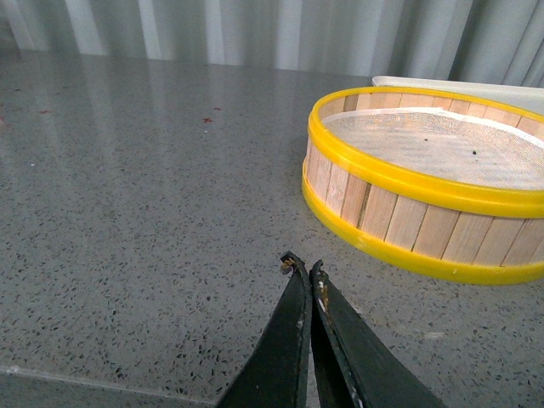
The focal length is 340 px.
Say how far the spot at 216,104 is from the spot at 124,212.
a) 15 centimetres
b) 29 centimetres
b)

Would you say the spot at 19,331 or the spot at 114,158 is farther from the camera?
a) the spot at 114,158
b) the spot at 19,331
a)

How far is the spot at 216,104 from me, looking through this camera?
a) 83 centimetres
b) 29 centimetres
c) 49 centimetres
c)

